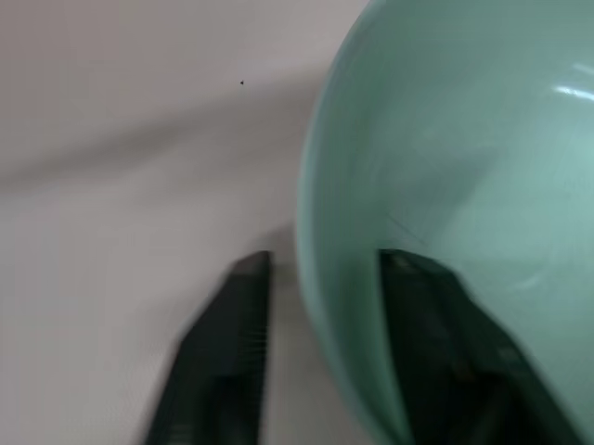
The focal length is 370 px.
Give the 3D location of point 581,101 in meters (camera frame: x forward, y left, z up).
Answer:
(0.112, -0.090, 0.038)

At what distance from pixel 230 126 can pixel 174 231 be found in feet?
0.116

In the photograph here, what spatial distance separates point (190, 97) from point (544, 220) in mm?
115

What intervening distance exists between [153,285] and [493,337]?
0.082 metres

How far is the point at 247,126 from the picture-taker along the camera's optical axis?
110mm

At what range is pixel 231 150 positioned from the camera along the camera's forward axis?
0.355ft

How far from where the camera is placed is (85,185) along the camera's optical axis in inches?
4.02

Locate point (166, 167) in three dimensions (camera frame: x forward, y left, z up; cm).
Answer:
(10.7, 3.7, 1.6)

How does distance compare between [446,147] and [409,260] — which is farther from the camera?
[446,147]

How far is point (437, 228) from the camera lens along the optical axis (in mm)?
107

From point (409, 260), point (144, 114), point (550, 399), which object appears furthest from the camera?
point (144, 114)

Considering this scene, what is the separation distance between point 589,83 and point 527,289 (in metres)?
0.064

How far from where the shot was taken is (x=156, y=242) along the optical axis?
0.336 ft

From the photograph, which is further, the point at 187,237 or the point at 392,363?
the point at 187,237

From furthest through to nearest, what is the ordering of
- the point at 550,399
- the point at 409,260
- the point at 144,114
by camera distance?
1. the point at 144,114
2. the point at 409,260
3. the point at 550,399

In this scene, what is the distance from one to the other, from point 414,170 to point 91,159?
93 mm

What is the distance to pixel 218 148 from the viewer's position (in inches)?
4.27

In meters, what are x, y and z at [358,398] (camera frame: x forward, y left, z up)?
(0.068, -0.013, -0.033)

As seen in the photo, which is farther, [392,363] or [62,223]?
[62,223]

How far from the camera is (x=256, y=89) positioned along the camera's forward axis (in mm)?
112

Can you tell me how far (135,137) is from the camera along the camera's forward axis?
10.6 centimetres

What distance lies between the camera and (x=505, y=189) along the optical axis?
11.2 centimetres
